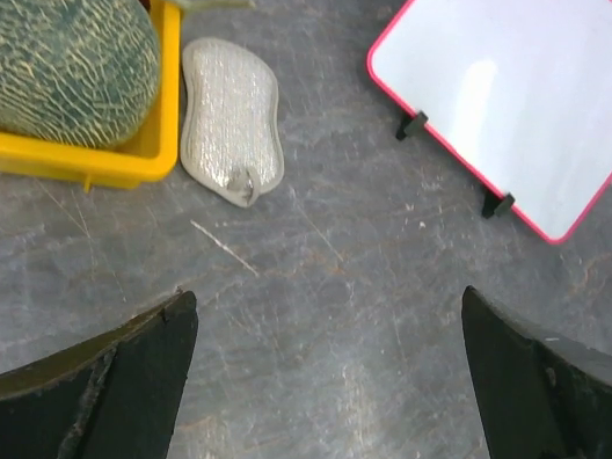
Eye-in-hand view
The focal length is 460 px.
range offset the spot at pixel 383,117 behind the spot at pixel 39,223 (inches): 8.2
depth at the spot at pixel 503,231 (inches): 22.4
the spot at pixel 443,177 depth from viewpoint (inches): 21.4
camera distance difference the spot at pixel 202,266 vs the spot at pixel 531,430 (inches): 10.6
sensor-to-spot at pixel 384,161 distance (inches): 19.7
